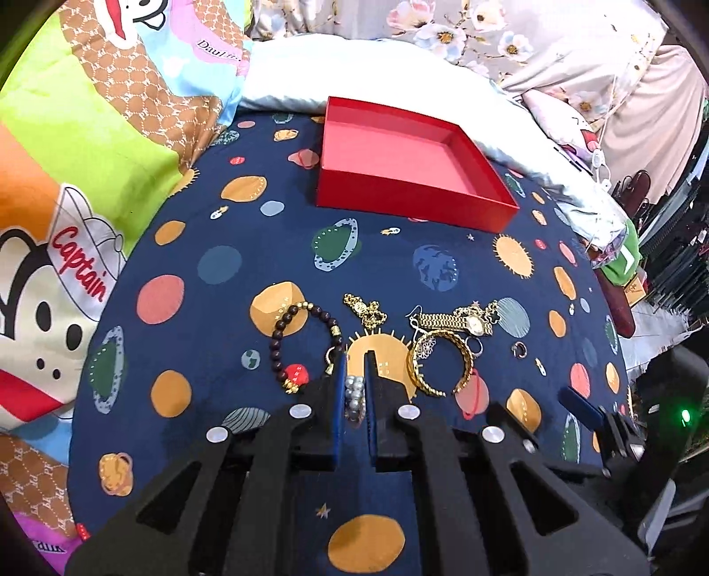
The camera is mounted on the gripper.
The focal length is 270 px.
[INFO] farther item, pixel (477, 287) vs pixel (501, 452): pixel (477, 287)
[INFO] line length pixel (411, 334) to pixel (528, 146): 26.2 in
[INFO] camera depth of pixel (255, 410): 6.4 in
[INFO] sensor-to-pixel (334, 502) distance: 5.5 in
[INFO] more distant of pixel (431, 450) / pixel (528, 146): pixel (528, 146)
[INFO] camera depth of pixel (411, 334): 8.7 in
